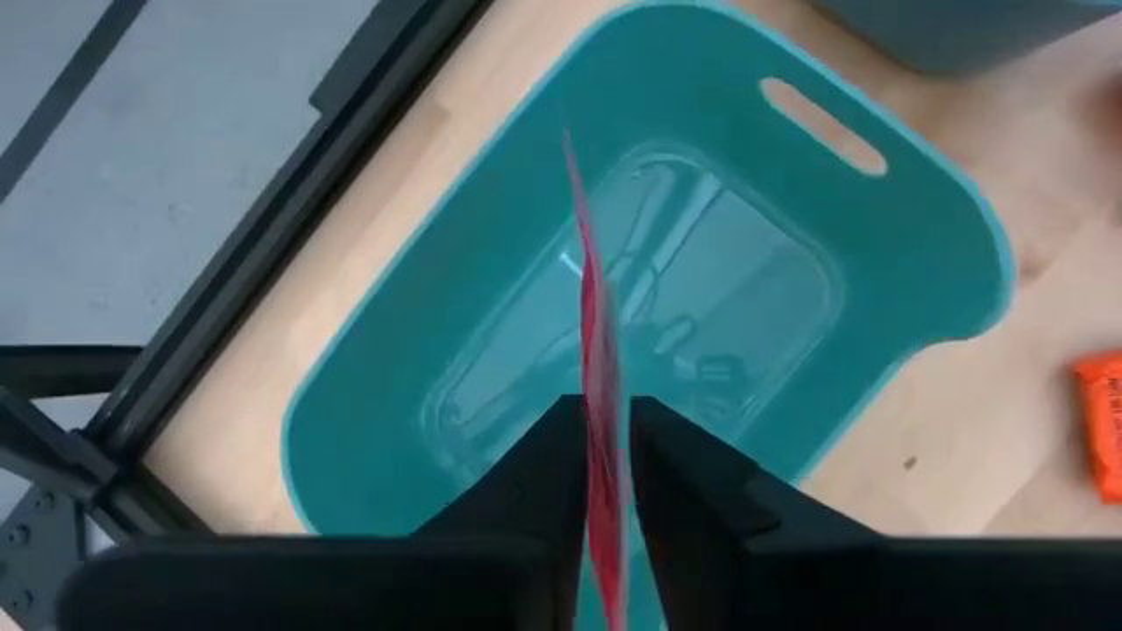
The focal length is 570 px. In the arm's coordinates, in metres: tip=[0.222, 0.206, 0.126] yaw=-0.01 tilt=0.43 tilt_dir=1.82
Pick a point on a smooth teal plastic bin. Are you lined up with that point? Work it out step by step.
Smooth teal plastic bin: pixel (796, 265)
Spot straight below the gripper: (627, 389)
Offset right in the picture: about 0.070 m
Offset up in the picture: about 0.052 m
Picture right, in the arm's axes = (cos(yaw), sin(yaw)) = (cos(-0.01), sin(-0.01)) = (1.000, -0.010)
Picture up, in the arm's axes = (-sin(yaw), cos(yaw)) = (0.010, 1.000)
Move = offset right * picture right + offset up * picture up = 0.070 * (1.000, -0.010) + 0.052 * (0.010, 1.000) = (0.071, 0.051) m
Target = tip + move = (0.222, 0.206) + (0.071, 0.051) = (0.293, 0.257) m
Length of the move = sqrt(0.071^2 + 0.051^2) = 0.087 m
Lined up (within 0.02 m)? 0.087 >= 0.02, so no
